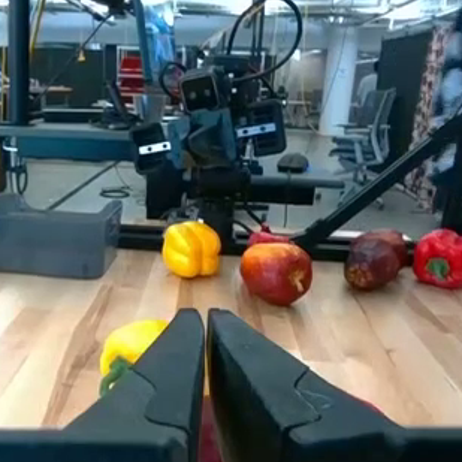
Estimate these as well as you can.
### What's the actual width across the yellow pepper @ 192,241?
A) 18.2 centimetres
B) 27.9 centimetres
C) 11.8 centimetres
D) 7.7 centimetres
D

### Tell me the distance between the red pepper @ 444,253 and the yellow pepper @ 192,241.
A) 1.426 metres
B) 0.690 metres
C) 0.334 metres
C

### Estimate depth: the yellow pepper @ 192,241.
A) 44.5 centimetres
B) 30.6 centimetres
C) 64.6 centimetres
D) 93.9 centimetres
C

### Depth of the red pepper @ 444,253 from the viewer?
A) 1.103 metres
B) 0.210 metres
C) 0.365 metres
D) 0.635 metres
D

